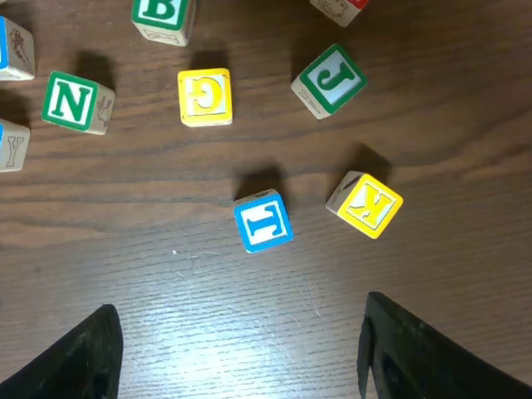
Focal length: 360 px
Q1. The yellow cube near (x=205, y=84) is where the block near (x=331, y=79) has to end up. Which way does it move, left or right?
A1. left

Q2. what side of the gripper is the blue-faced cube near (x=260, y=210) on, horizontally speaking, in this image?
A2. right

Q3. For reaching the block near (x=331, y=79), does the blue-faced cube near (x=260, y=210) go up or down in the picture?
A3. up

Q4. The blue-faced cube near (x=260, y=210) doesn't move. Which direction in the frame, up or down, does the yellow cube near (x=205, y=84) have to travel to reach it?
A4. down

